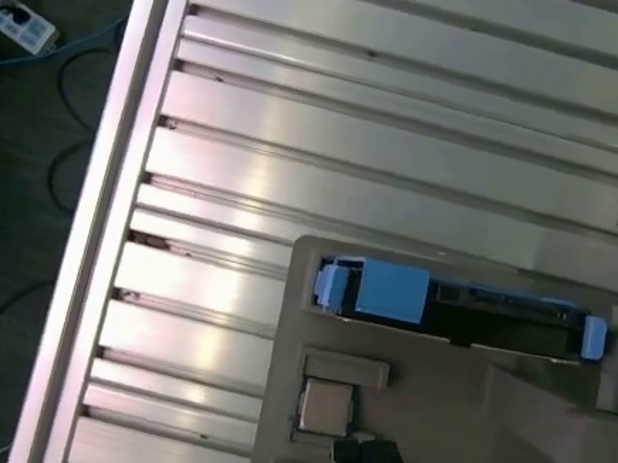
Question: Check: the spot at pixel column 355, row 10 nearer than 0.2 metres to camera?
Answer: no

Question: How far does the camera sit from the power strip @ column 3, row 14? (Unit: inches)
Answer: 48.2 inches

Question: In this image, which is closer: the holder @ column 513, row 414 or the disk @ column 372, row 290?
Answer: the disk

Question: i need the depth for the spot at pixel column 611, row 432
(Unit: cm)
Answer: 22.7 centimetres

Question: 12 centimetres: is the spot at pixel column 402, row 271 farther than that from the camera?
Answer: yes

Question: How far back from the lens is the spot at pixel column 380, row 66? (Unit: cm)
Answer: 39.0 centimetres

